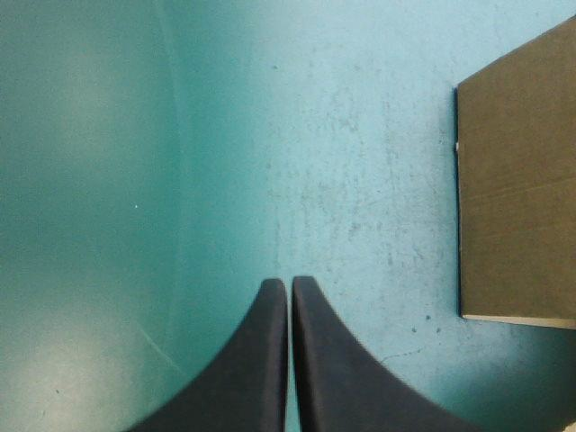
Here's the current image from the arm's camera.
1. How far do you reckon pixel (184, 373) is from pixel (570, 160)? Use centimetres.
26.3cm.
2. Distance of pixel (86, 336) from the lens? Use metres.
0.295m.
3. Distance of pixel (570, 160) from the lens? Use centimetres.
24.3cm.
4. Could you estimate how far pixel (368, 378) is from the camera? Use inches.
2.8in.
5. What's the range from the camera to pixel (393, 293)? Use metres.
0.316m.
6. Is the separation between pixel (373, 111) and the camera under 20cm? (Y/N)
N.
